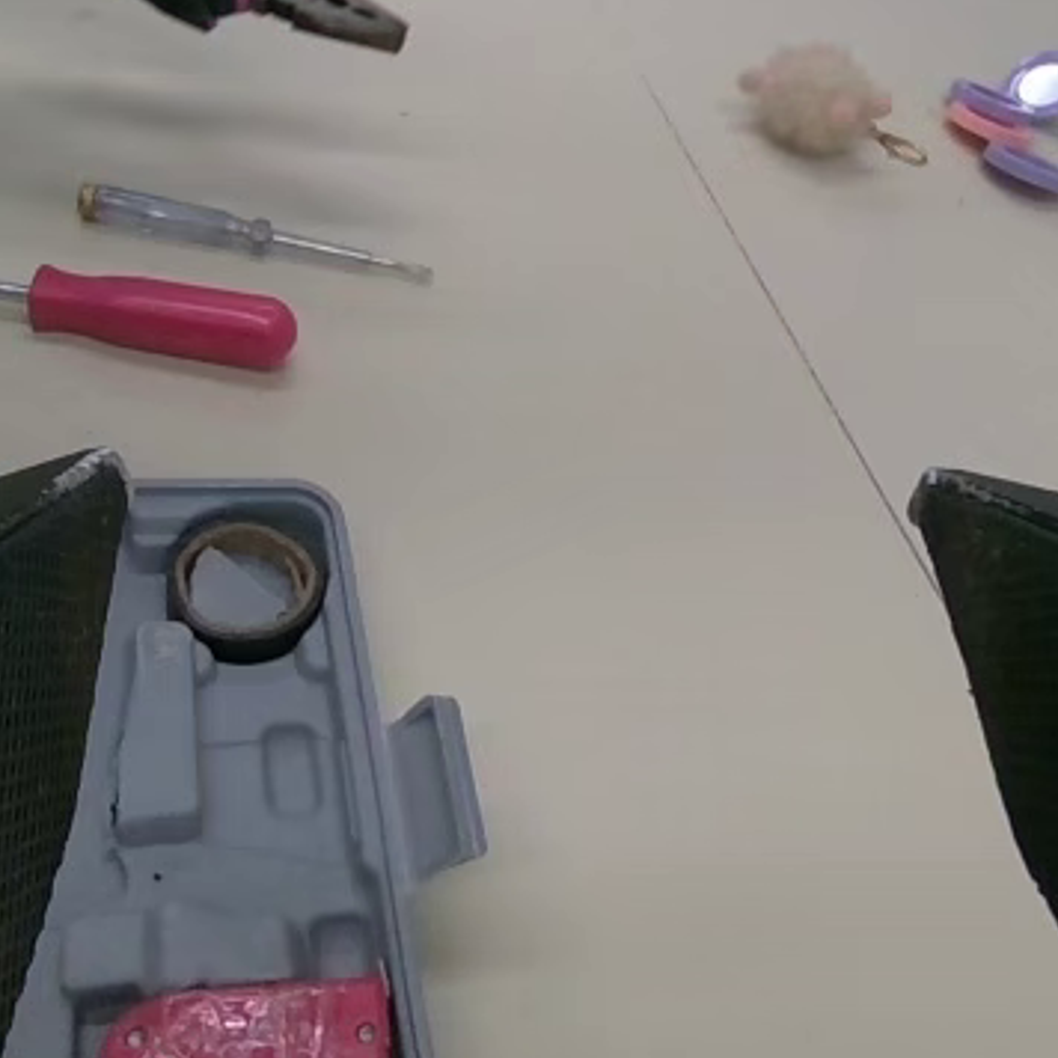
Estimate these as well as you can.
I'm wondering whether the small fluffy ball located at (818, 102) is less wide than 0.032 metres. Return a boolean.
false
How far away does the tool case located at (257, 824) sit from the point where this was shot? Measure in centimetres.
27.1 centimetres
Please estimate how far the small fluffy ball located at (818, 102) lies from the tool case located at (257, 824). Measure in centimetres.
40.3 centimetres
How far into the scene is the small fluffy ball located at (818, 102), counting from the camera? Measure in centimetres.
51.9 centimetres
